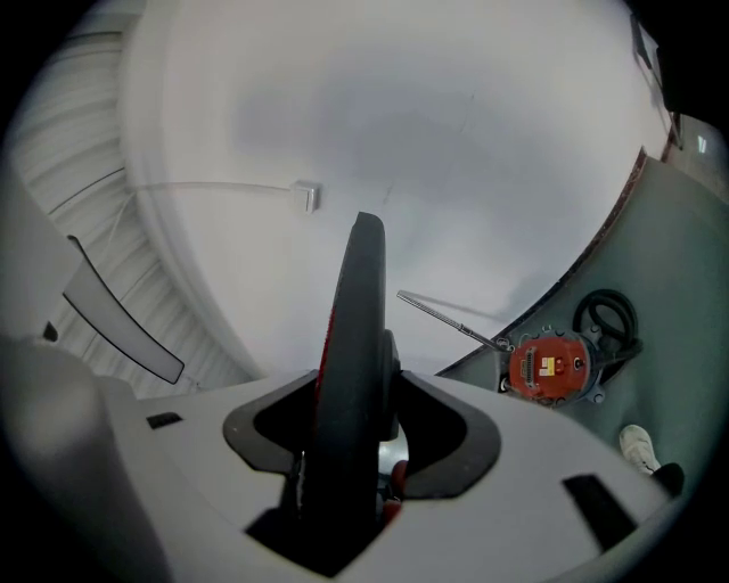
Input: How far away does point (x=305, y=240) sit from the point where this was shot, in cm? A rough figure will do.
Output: It's roughly 74cm from the lens.
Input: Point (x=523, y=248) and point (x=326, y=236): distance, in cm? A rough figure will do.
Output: Close to 84cm.
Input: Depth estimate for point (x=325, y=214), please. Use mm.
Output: I'd say 649mm.
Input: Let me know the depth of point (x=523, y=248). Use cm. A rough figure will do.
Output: Estimated at 56cm.
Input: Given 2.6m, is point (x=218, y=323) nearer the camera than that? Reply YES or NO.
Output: YES
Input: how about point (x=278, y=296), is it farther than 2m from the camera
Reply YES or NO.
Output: NO
